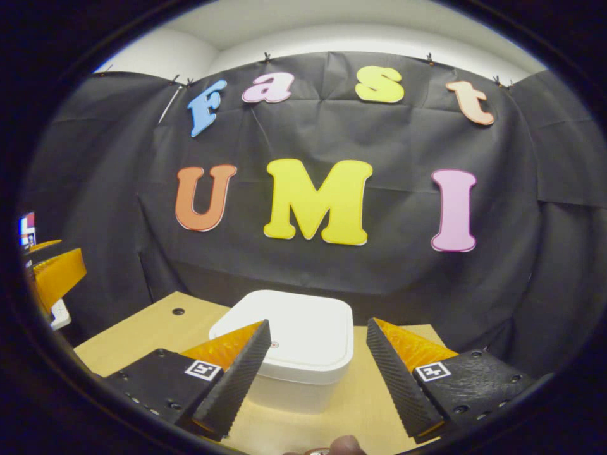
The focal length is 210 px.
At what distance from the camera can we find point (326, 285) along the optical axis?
630mm

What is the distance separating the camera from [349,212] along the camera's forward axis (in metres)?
0.606

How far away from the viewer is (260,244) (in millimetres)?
676

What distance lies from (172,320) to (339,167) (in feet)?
2.749

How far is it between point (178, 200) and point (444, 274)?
1.084 m

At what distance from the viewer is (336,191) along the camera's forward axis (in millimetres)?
615

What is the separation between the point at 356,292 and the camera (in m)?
0.607

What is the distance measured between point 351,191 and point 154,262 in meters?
0.990

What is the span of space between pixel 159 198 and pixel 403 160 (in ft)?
3.422

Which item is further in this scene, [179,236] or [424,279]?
[179,236]

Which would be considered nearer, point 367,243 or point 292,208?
point 367,243

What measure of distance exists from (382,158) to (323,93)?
40.1cm

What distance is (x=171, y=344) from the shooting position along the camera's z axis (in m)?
0.414

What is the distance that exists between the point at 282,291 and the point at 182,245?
482 millimetres

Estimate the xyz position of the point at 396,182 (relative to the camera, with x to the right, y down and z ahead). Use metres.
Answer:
(0.286, -0.160, 0.567)

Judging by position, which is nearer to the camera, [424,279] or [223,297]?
[424,279]

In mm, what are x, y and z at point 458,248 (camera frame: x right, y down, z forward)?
(483, 69, 492)

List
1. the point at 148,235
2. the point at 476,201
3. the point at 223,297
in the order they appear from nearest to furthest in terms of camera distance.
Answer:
the point at 476,201, the point at 223,297, the point at 148,235

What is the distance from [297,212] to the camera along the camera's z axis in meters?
0.646

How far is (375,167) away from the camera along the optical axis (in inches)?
23.08

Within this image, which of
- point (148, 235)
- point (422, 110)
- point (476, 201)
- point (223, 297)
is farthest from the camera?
point (148, 235)

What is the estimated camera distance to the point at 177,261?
75.7 centimetres

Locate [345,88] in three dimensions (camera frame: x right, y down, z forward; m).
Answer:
(0.147, -0.626, 0.604)
